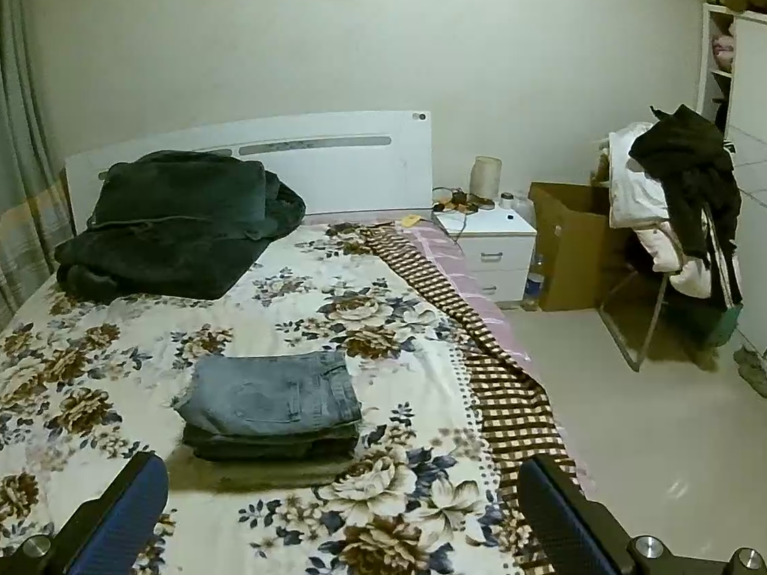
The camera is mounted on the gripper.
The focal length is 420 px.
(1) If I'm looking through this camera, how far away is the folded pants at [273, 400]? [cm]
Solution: 80.7
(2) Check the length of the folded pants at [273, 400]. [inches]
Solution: 13.3
